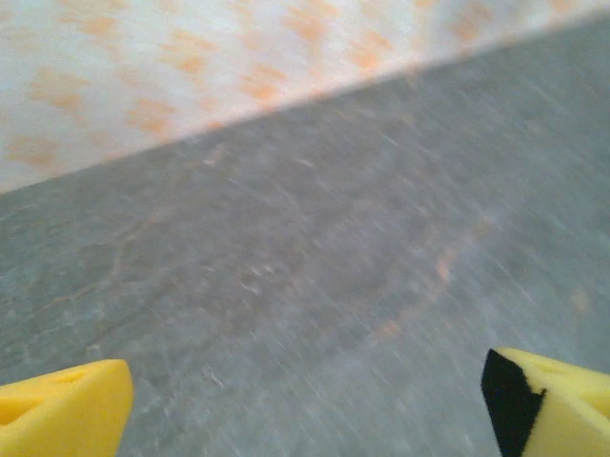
In this picture, how far from the camera is the spot at (581, 347) (centimeters)? Answer in JSON. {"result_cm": 29.8}
Find the distance between the spot at (557, 367) and the camera. [centimeters] Answer in JSON. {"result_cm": 8.0}
Camera distance of the spot at (562, 364) (centimeters)? Answer in JSON. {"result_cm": 8.1}
Is the spot at (518, 43) nearer the camera than the spot at (67, 14) is? Answer in JSON. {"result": false}
depth of the spot at (424, 375)
[centimeters] Answer in JSON. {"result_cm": 30.1}
Calculate the distance from the spot at (67, 14) to the spot at (424, 375). [centimeters] Answer in JSON. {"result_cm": 45.7}
In three-dimensional space, how far apart are the spot at (562, 364) and the spot at (581, 347) (centimeters)? Answer in JSON. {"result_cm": 28.3}
